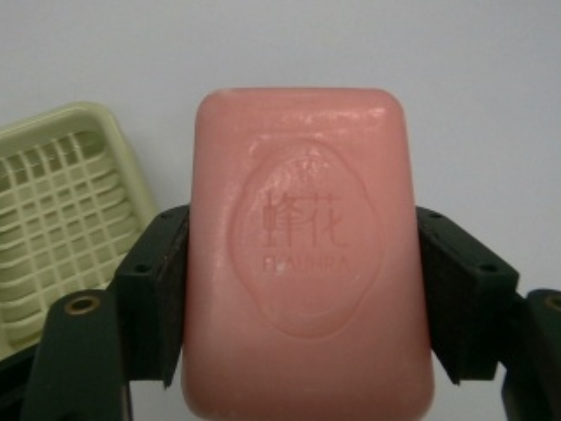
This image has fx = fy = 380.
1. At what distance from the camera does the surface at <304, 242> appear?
8.0 centimetres.
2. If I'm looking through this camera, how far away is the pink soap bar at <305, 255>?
7.9 centimetres.
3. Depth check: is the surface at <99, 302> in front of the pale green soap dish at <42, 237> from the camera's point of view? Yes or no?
Yes.
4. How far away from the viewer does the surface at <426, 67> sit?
25.5 centimetres.
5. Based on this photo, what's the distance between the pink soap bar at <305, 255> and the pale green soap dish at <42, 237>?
14.7 centimetres.
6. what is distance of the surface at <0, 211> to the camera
17.4 centimetres.
